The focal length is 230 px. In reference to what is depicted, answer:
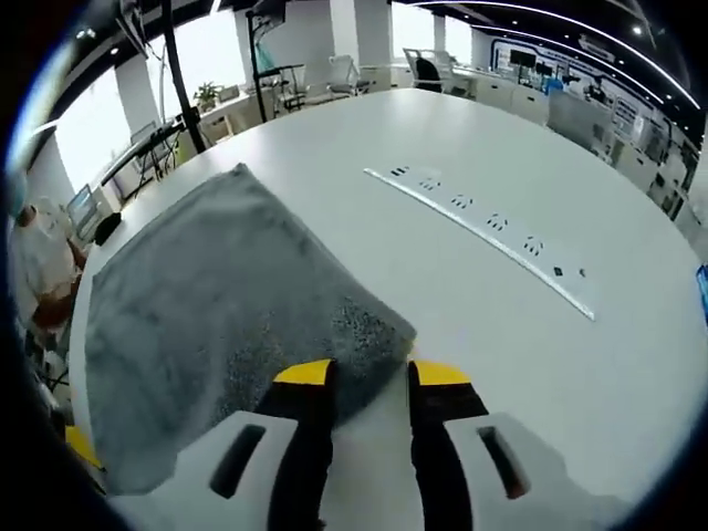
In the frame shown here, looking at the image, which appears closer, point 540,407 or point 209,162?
point 540,407

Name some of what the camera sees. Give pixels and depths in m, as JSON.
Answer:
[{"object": "towel", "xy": [210, 299], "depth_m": 0.158}, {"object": "counter", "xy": [531, 365], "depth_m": 0.111}]

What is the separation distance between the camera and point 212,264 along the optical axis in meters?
0.183

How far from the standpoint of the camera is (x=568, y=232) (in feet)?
0.602

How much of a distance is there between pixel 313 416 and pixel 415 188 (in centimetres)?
22.7

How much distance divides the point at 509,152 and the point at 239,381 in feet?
1.486

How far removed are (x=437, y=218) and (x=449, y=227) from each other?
0.049ft

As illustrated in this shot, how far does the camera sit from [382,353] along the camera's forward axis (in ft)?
0.409

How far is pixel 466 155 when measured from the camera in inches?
11.60

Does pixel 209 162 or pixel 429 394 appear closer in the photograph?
pixel 429 394

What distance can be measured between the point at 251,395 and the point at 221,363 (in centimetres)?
3.4

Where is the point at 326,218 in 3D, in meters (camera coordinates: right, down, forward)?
(-0.037, -0.037, 0.215)

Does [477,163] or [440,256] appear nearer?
[440,256]

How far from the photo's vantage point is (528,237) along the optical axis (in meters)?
0.183

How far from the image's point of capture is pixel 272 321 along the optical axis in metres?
0.144

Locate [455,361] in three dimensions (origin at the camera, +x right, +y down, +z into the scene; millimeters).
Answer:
(52, 61, 122)

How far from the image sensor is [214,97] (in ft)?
6.035

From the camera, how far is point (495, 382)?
0.110 meters
